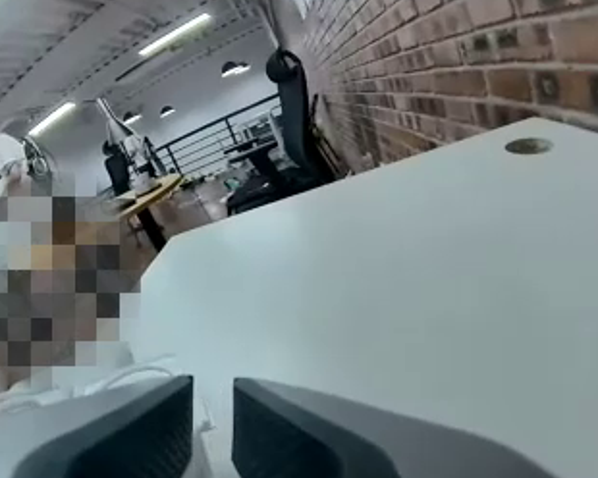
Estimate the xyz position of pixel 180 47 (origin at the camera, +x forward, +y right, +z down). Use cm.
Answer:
(376.0, -167.7, -303.5)

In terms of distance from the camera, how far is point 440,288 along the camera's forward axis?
0.614 feet

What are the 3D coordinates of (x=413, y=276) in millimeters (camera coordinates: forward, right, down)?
(204, 79, 25)

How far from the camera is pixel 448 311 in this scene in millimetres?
169

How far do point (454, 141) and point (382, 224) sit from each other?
54.0cm

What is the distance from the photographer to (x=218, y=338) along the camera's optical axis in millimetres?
206

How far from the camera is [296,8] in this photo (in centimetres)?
192.0

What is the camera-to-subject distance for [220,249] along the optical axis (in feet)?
1.14

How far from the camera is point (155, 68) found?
3825 mm

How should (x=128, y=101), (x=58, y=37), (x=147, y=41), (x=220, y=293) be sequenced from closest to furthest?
(x=220, y=293), (x=58, y=37), (x=147, y=41), (x=128, y=101)

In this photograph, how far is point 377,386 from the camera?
142 millimetres

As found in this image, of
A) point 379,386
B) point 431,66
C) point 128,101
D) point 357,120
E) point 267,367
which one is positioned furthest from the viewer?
point 128,101

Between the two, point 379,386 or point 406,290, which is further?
point 406,290

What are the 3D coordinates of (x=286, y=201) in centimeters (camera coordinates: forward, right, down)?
(41.5, -1.7, -5.3)

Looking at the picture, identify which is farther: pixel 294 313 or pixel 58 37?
pixel 58 37

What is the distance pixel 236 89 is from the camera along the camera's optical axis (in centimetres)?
424.7

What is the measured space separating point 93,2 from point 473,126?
13.368ft

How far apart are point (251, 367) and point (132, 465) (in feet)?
0.38

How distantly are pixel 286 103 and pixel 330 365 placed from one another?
154.7 centimetres

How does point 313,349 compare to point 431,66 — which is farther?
point 431,66

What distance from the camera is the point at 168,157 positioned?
4.28 meters

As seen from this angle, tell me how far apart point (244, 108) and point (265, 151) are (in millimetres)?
3421

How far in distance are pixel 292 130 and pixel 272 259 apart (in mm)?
1342
